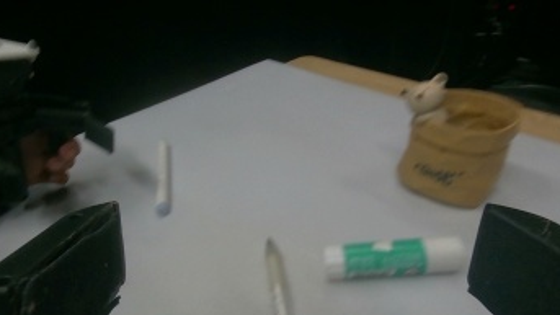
<question>If a hook dragged the tan fabric pot at <453, 159> horizontally until it lined up with the picture's centre, would it move right or left?</question>
<answer>left</answer>
<question>Would a gripper starting at the right edge of the image have more or less risk of hitting the tan fabric pot at <453, 159> than one at the left edge?</question>
<answer>more</answer>
